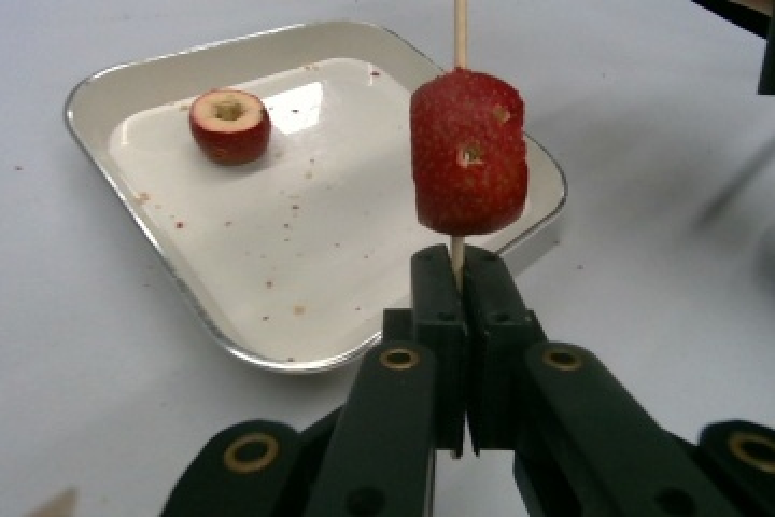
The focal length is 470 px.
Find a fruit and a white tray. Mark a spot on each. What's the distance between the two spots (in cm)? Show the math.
Fruit: pixel (229, 113), depth ≈ 18.0 cm
White tray: pixel (285, 235), depth ≈ 16.6 cm
Difference in the image plane ≈ 5.4 cm
Depth difference = 18.0 − 16.6 = 1.4 cm
Total distance = √(difference in the image plane² + depth difference²) = √(5.4² + 1.4²) = 5.6 cm
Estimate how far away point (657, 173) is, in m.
0.239
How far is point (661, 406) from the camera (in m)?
0.157
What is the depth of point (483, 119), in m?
0.079
